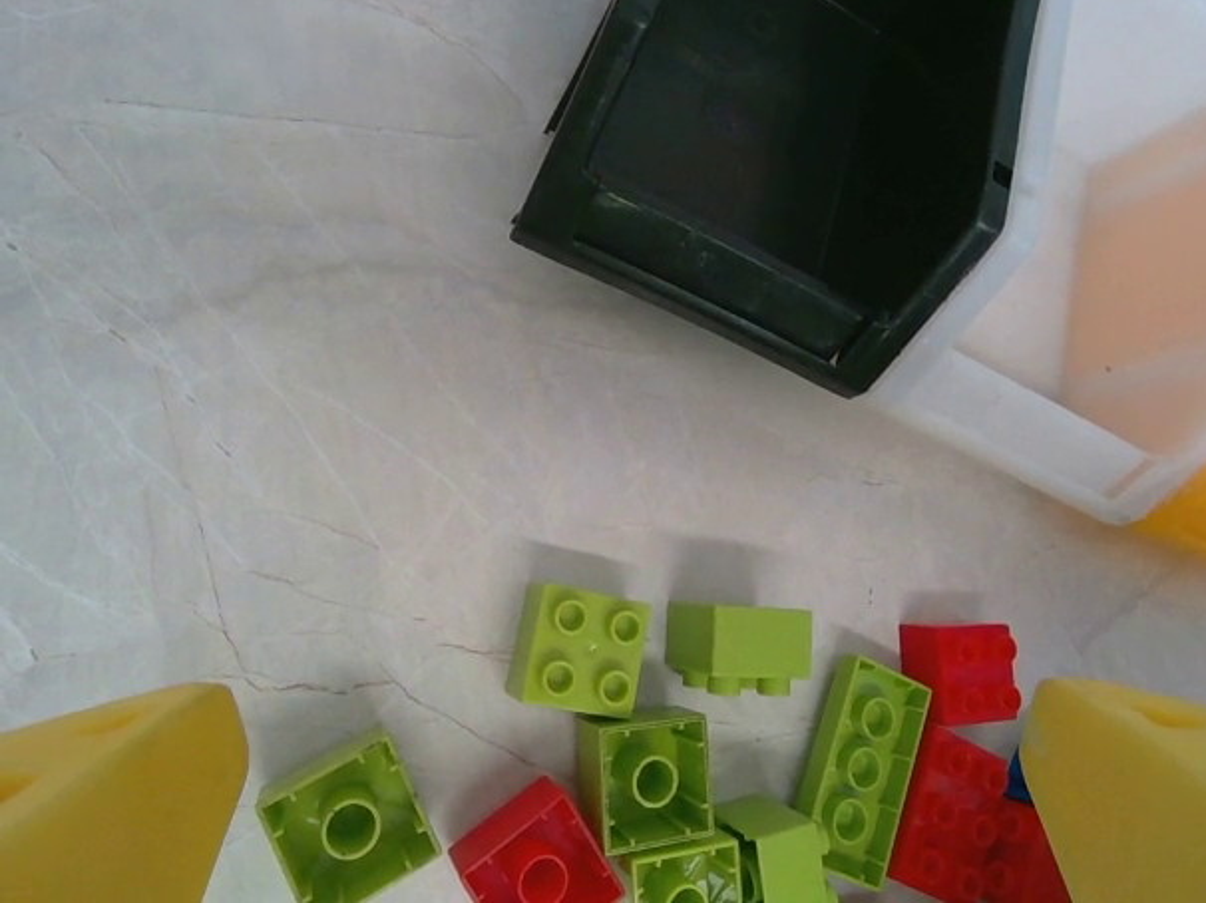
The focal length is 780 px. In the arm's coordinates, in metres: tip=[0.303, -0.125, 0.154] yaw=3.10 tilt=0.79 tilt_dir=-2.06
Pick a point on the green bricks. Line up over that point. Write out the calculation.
Green bricks: pixel (578, 649)
Going straight down, the gripper lands at: (430, 664)
Gap right in the image ≈ 0.036 m
Gap up in the image ≈ 0.004 m
Image right, in the arm's axes = (cos(yaw), sin(yaw)) = (cos(3.10), sin(3.10)) = (-0.999, 0.042)
Image up, in the arm's axes = (-sin(yaw), cos(yaw)) = (-0.042, -0.999)
Move = gap right * image right + gap up * image up = 0.036 * (-0.999, 0.042) + 0.004 * (-0.042, -0.999) = (-0.036, -0.002) m
Goal = tip + move = (0.303, -0.125) + (-0.036, -0.002) = (0.267, -0.127) m
Distance to move = sqrt((-0.036)^2 + (-0.002)^2) = 0.036 m
Lined up already (within 0.02 m)? 0.036 >= 0.02, so no
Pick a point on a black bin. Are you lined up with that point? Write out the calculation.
Black bin: pixel (799, 148)
Going straight down, the gripper lands at: (430, 664)
Gap right in the image ≈ 0.124 m
Gap up in the image ≈ 0.183 m
Image right, in the arm's axes = (cos(yaw), sin(yaw)) = (cos(3.10), sin(3.10)) = (-0.999, 0.042)
Image up, in the arm's axes = (-sin(yaw), cos(yaw)) = (-0.042, -0.999)
Move = gap right * image right + gap up * image up = 0.124 * (-0.999, 0.042) + 0.183 * (-0.042, -0.999) = (-0.132, -0.178) m
Goal = tip + move = (0.303, -0.125) + (-0.132, -0.178) = (0.171, -0.303) m
Distance to move = sqrt((-0.132)^2 + (-0.178)^2) = 0.222 m
Lined up (within 0.02 m)? 0.222 >= 0.02, so no
